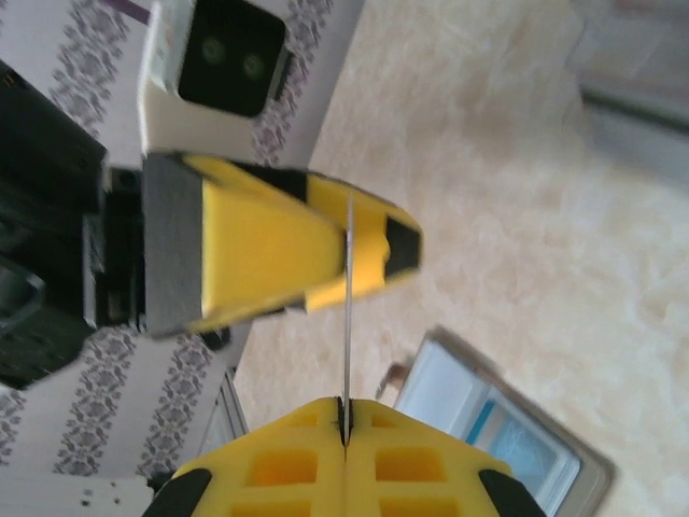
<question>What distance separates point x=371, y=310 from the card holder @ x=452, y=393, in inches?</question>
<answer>5.9</answer>
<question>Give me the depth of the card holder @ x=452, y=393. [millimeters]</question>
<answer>296</answer>
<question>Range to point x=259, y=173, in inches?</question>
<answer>7.0</answer>
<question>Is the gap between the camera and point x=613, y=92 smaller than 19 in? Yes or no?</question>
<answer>Yes.</answer>
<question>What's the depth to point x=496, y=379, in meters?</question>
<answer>0.283</answer>
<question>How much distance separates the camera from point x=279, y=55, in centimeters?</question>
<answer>17.1</answer>
